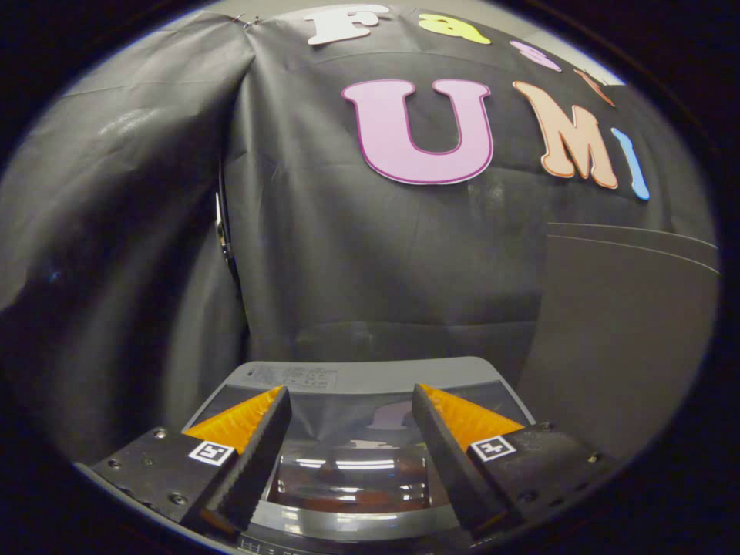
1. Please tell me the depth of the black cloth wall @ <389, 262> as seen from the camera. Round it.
I'd estimate 45 centimetres.
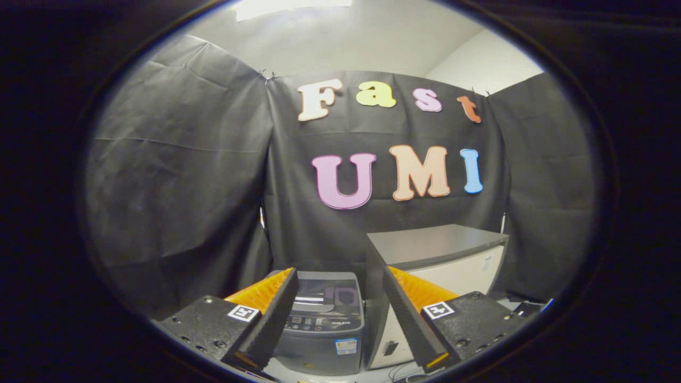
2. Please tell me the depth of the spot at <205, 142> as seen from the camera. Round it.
I'd estimate 46 centimetres.
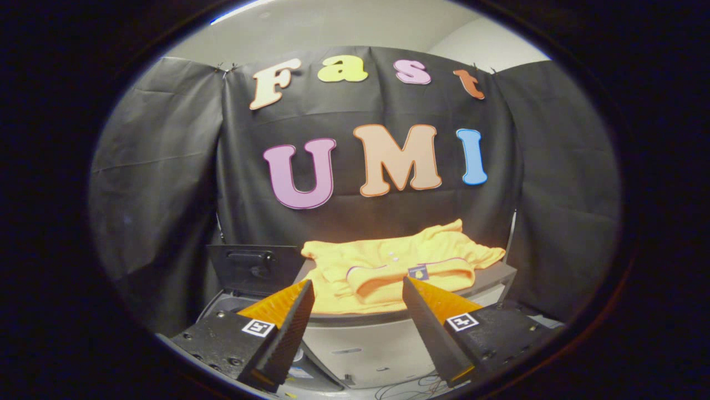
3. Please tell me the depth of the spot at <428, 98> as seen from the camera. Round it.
I'd estimate 65 centimetres.
